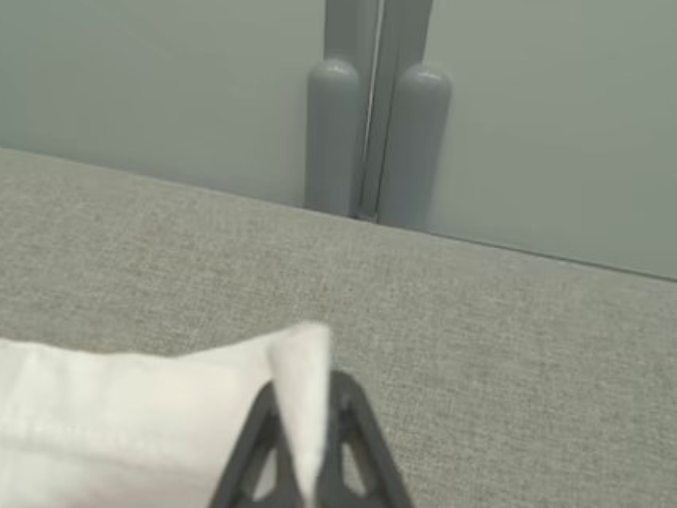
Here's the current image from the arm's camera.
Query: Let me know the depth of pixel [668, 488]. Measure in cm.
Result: 21.4 cm
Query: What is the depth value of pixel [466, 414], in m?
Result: 0.225 m
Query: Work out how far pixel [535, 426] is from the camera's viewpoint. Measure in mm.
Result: 225 mm
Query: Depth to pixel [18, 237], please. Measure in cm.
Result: 26.3 cm
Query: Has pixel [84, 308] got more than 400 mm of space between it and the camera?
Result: no
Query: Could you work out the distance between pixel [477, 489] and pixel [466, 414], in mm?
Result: 25 mm
